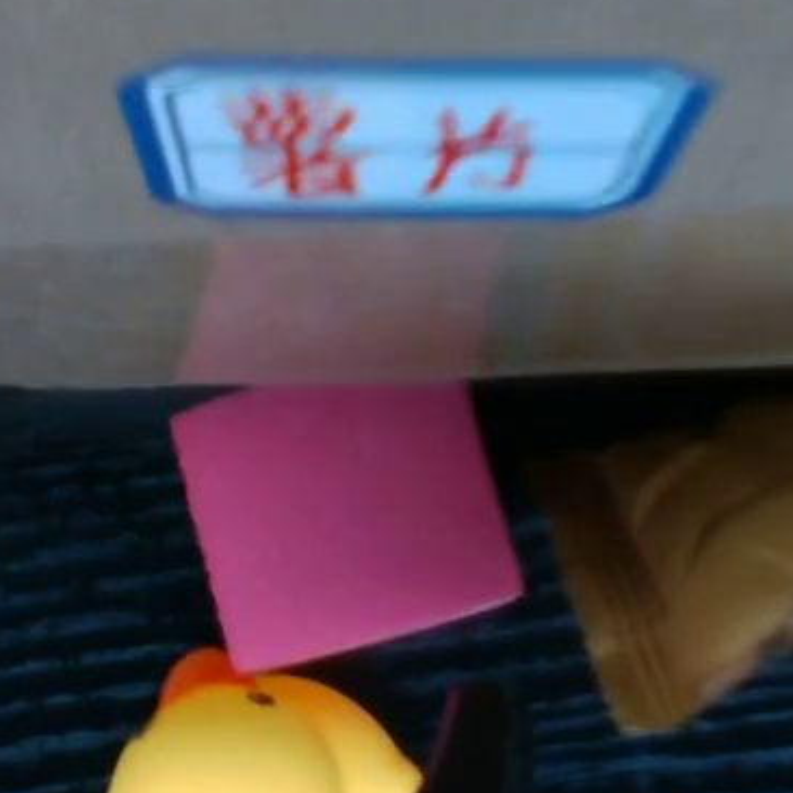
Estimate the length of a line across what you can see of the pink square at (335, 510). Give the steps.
Physical size ≈ 3.6 cm
Edge pixels: (201, 546), (488, 470)
Apparent size = √((488 − 201)² + (546 − 470)²) = 297 px
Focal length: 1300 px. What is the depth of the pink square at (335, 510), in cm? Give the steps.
Distance from the camera = focal length × physical size ÷ apparent size = 1300 × 3.6 ÷ 297 = 15.8 cm
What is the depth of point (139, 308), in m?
0.124
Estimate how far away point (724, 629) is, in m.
0.154
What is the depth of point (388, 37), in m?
0.073
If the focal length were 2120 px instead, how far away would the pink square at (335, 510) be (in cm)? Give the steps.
Distance from the camera = focal length × physical size ÷ apparent size = 2120 × 3.6 ÷ 297 = 25.7 cm
